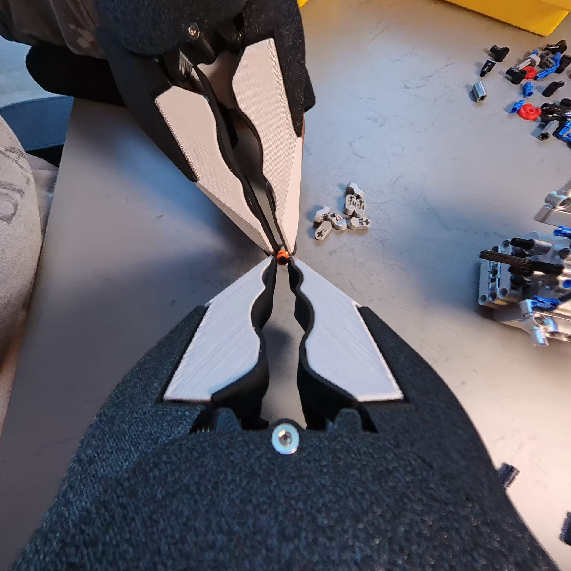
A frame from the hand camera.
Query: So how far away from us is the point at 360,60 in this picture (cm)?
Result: 23.4 cm.
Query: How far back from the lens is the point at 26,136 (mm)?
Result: 333 mm.
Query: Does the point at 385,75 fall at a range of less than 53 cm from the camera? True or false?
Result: True.
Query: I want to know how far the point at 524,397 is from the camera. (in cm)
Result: 14.6 cm.
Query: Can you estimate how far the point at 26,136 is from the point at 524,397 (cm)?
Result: 60.5 cm.
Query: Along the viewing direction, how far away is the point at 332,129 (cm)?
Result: 21.0 cm.
